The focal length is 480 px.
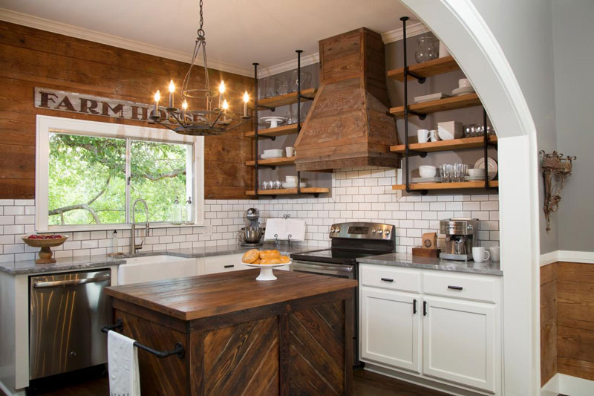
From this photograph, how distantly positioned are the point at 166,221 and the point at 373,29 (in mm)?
2854

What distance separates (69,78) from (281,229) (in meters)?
2.61

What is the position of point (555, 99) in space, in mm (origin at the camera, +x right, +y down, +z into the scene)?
(1964, -752, 3637)

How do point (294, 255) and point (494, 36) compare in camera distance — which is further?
point (294, 255)

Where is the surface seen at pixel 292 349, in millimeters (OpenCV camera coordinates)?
(-25, 788, 2486)

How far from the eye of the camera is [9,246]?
393 cm

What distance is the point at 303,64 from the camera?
17.4 feet

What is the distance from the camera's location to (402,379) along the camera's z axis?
12.5 ft

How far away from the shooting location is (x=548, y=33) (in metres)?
3.62

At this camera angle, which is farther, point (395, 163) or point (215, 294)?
point (395, 163)

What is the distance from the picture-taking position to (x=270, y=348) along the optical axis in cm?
240

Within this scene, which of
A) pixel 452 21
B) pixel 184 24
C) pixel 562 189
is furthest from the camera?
pixel 184 24

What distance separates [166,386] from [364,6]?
3.22 m

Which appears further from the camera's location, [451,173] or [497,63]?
[451,173]

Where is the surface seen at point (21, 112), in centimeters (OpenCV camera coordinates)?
(-232, -72, 402)

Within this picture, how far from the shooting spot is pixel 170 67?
505cm

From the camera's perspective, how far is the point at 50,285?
3.59m

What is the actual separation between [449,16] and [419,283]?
2.01 metres

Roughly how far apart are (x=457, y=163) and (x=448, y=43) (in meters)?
1.64

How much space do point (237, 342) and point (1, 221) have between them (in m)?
2.73

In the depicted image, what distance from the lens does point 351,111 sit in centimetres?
432

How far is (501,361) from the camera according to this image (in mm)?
3182

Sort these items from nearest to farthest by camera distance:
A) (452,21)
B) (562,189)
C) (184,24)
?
(452,21) → (562,189) → (184,24)
